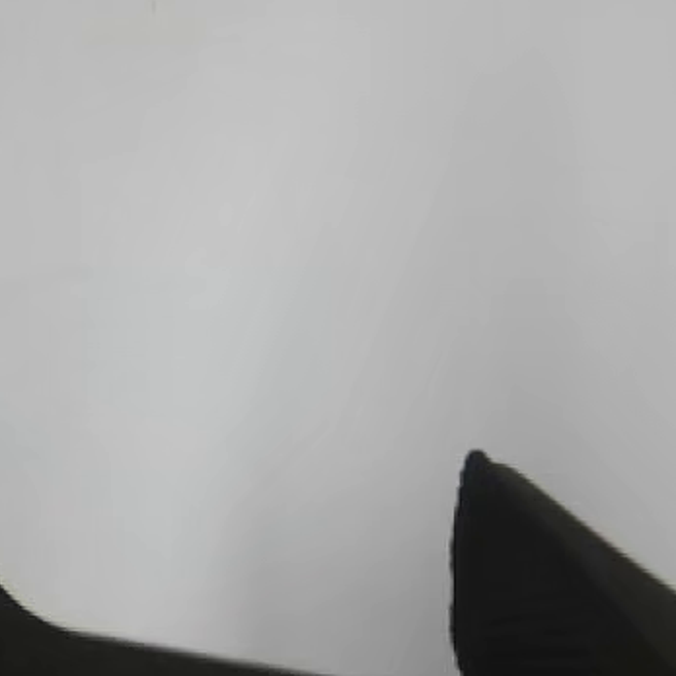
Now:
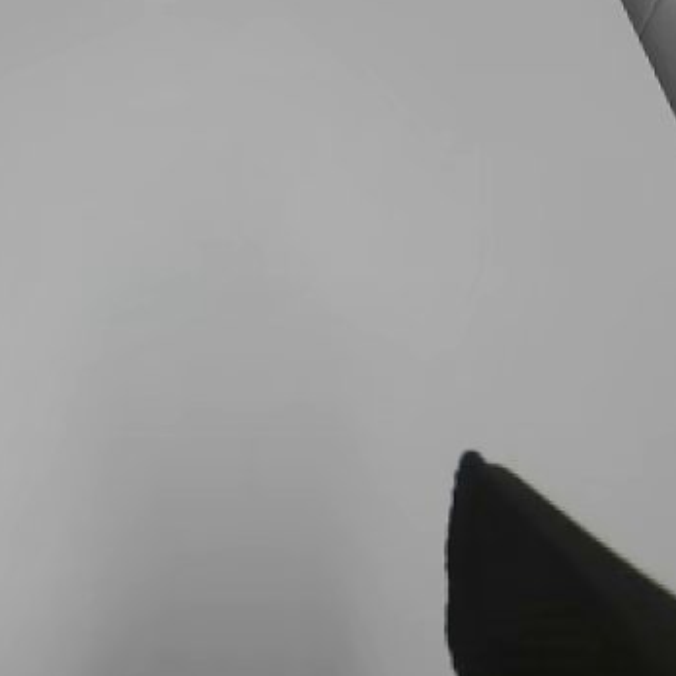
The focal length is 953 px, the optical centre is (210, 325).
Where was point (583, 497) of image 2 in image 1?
out of view
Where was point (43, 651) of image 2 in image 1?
[331, 502]
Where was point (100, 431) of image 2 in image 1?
[399, 299]
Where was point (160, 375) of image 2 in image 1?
[466, 246]
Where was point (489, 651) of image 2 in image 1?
on the gripper
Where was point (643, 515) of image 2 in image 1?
out of view
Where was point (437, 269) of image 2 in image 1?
out of view
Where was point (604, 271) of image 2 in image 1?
out of view
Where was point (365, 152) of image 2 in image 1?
out of view
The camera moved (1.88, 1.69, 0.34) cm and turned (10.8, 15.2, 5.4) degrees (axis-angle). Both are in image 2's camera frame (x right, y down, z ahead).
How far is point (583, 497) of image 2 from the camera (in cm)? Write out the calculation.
In image 1: out of view, so can't triangulate
Depth by eye: about 37.0 cm
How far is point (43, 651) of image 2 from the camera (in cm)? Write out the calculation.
In image 1: (331, 502)
Lens distortion: small
Corrected for the turn = (331, 502) rotated by (-10.8, -15.2, -5.4) degrees = (102, 697)
Shift in x = 102 - 43 = 59 px
Pixels from centre = 102 - 210 = -108 px
Depth = (focal length * move right - pixels from centre * move ahead) / shift = (953 * 1.88 - (-108) * 0.34) / 59 = (1791.64 - (-36.72)) / 59 = 1828.36 / 59 = 31.0 cm
